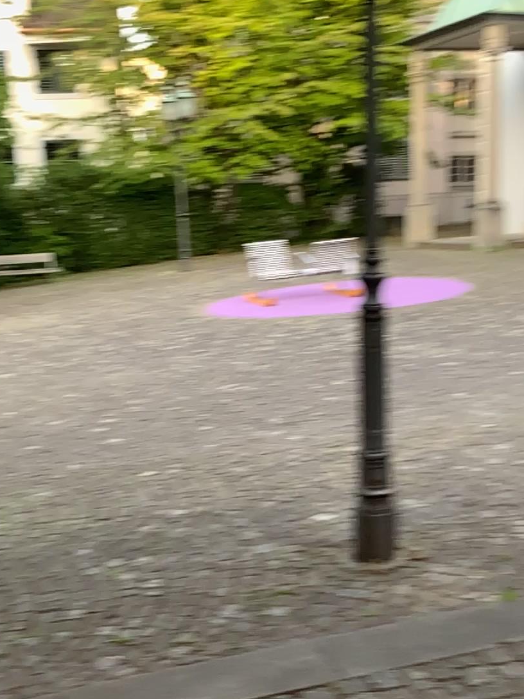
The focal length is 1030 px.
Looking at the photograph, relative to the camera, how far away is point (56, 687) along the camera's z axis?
352cm

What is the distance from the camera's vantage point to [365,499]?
4482 mm

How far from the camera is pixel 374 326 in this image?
4394 mm

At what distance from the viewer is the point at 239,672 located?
3.34 m

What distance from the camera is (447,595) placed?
394 cm

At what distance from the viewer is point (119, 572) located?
4.64 m

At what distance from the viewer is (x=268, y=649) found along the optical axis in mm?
3566

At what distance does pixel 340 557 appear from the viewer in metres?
4.56
